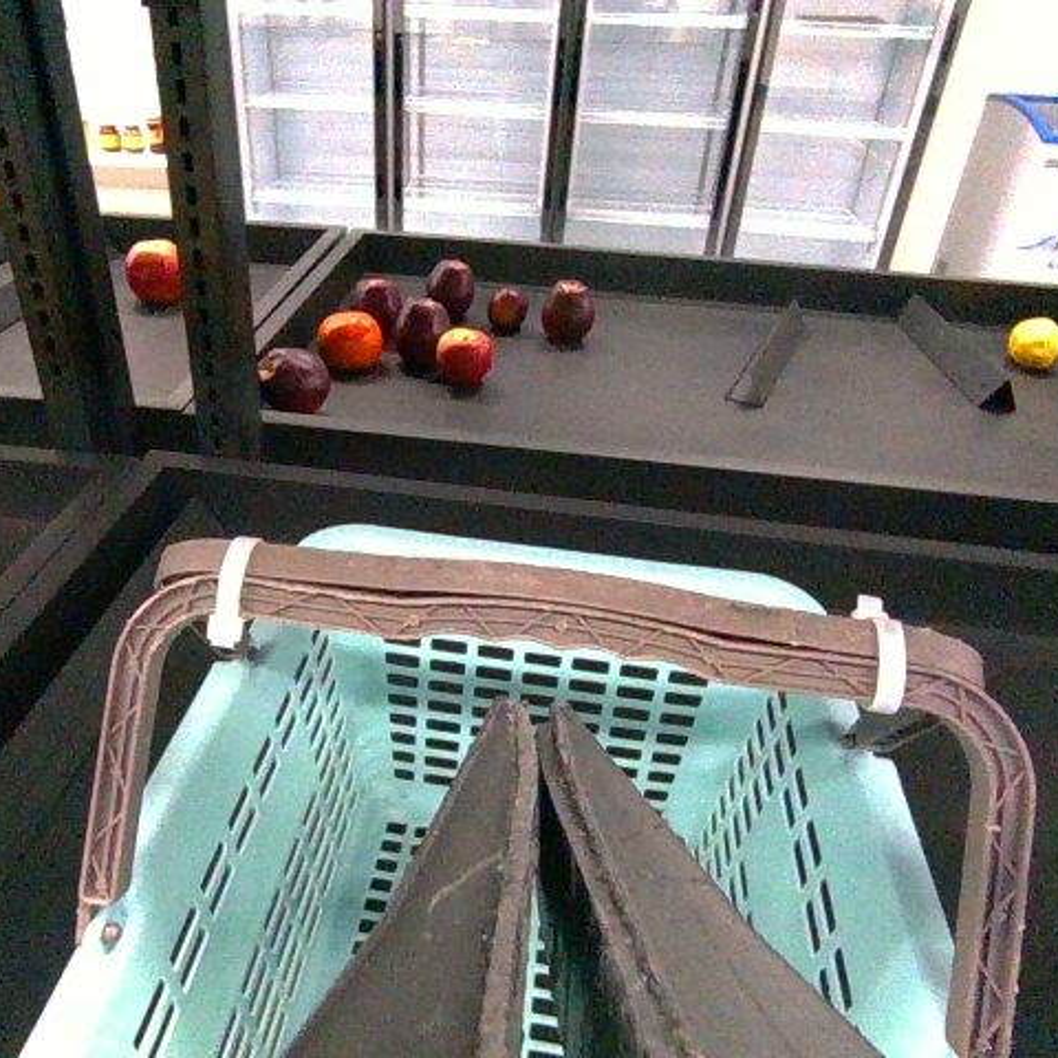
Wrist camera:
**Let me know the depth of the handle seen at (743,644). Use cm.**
I'd estimate 26.3 centimeters.

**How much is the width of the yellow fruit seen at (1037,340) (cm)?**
I'd put it at 7.2 centimeters.

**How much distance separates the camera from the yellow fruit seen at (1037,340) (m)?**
It's 1.222 meters away.

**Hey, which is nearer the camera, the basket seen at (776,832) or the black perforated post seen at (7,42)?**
Looks like the basket.

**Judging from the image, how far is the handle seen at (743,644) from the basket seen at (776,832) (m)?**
Around 0.199 meters, point to point.

